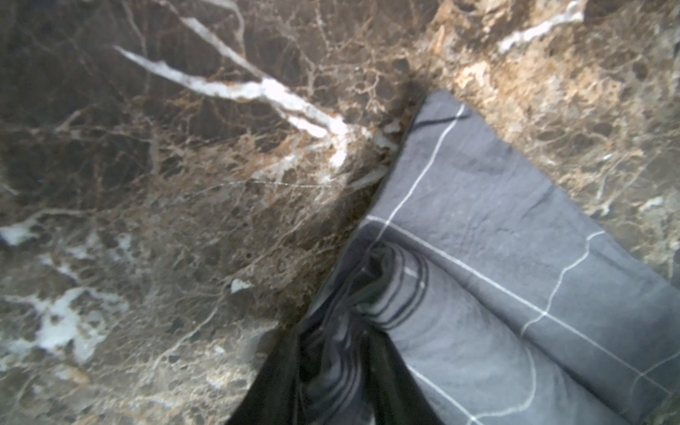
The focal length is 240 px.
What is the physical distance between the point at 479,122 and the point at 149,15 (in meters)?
0.120

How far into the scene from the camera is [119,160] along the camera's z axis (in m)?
0.082

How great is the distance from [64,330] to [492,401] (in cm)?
17.1

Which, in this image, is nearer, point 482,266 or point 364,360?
point 364,360

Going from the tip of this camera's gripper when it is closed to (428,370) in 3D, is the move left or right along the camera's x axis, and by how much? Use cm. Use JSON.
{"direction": "right", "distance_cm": 3.5}

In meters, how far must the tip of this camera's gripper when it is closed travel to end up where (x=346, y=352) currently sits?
0.019

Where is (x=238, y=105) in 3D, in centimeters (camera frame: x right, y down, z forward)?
(-3.5, -3.4, 8.5)

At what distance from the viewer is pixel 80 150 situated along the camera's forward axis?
0.260 ft

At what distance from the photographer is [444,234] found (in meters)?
0.099

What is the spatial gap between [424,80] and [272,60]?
0.058 metres

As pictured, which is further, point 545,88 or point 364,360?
point 545,88

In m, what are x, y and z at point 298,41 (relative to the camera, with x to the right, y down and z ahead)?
(-0.013, -0.055, 0.084)

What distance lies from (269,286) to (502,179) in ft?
0.348

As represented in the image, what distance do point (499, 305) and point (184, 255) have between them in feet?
0.440

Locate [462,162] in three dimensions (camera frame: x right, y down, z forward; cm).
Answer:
(5.0, -1.7, 9.5)

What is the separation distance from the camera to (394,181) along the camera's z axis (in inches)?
3.64

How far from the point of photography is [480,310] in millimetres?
94

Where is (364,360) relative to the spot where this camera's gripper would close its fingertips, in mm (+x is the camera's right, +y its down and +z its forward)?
(9, -3, -17)

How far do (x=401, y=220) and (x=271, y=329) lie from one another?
70 millimetres

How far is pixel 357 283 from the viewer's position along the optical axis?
0.090 meters

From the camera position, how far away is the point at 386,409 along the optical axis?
0.208ft

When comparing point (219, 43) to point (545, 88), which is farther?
point (545, 88)

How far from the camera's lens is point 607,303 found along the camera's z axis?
0.120 meters

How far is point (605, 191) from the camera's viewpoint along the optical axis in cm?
11.7

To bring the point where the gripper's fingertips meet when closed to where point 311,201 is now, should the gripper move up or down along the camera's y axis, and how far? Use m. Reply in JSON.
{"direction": "up", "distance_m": 0.053}
